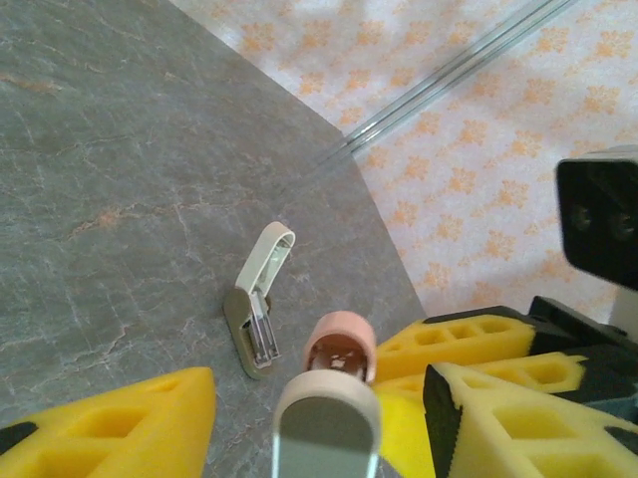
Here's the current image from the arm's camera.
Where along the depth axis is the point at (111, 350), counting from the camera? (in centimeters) 20.9
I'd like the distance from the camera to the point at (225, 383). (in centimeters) 26.0
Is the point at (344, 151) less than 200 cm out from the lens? Yes.
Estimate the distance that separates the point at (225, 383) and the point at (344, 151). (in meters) 0.593
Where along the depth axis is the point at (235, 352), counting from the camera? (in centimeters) 28.1
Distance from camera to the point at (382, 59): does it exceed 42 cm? Yes.
